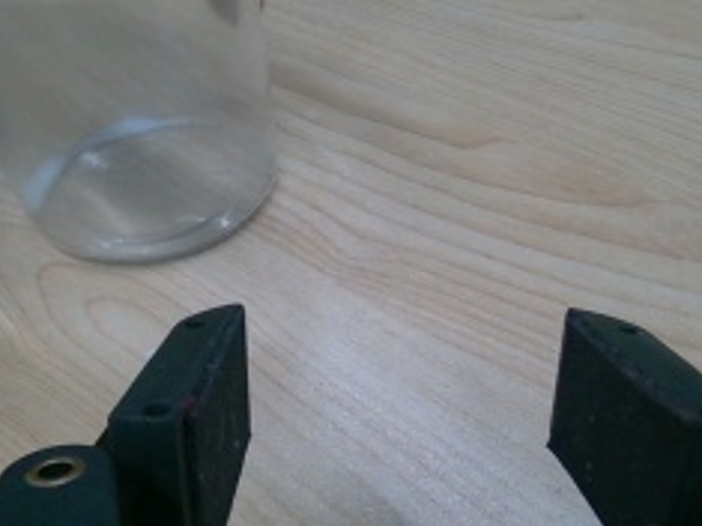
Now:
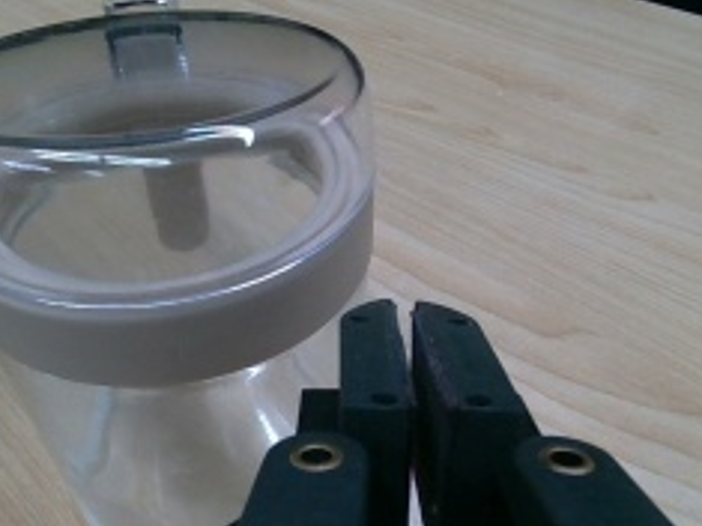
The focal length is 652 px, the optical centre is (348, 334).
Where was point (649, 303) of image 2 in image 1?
[572, 111]
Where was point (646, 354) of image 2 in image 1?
[566, 156]
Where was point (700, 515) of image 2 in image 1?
[612, 292]
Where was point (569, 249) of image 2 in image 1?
[491, 69]
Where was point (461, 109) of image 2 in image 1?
out of view
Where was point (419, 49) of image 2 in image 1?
out of view
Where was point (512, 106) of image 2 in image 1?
out of view
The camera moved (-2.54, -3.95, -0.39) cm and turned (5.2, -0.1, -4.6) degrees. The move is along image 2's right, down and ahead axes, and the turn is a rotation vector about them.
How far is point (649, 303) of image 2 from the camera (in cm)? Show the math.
Match in image 1: (572, 111)
Lens distortion: small
With the camera's turn undone = (572, 111) rotated by (-5.2, 0.1, 4.6) degrees = (582, 193)
Parallax in y = 193 - 303 = -110 px
Pixels from centre = 193 - 334 = -141 px
Depth = (focal length * move down - pixels from centre * move ahead) / parallax = (652 * (-3.95) - (-141) * (-0.39)) / (-110) = (-2575.4 - 54.99) / (-110) = -2630.39 / (-110) = 23.9 cm
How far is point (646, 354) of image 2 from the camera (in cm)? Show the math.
Match in image 1: (566, 156)
Lens distortion: small
With the camera's turn undone = (566, 156) rotated by (-5.2, 0.1, 4.6) degrees = (574, 236)
Parallax in y = 236 - 354 = -118 px
Pixels from centre = 236 - 334 = -98 px
Depth = (focal length * move down - pixels from centre * move ahead) / parallax = (652 * (-3.95) - (-98) * (-0.39)) / (-118) = (-2575.4 - 38.22) / (-118) = -2613.62 / (-118) = 22.1 cm
